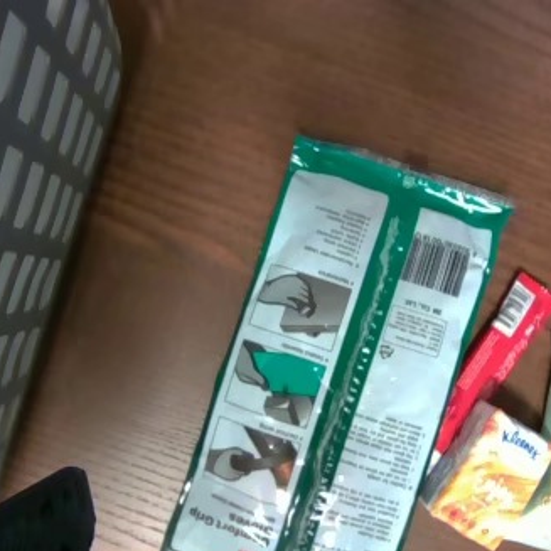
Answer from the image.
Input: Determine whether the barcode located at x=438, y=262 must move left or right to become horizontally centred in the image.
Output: left
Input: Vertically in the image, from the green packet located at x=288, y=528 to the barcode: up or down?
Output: up
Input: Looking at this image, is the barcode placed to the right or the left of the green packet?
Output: right
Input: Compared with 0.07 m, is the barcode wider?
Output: Nope.
